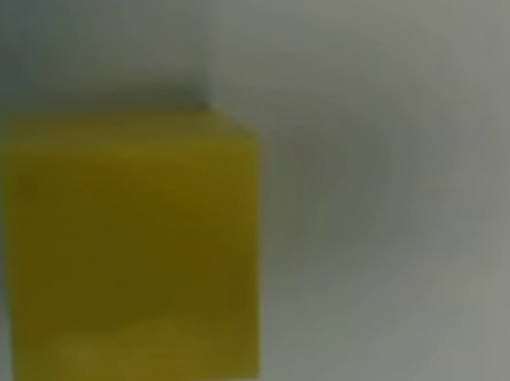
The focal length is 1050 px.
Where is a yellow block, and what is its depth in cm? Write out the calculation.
Pixel: (129, 211)
Edge pixels: (5, 255), (255, 246)
Span in the image = √((255 - 5)² + (255 - 246)²) = 250 px
True span ≈ 4.0 cm
Distance from the camera = focal length × true span / span in the image = 1050 × 4.0 / 250 = 16.8 cm
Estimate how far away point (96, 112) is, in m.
0.20
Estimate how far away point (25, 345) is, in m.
0.17
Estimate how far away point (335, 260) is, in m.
0.21
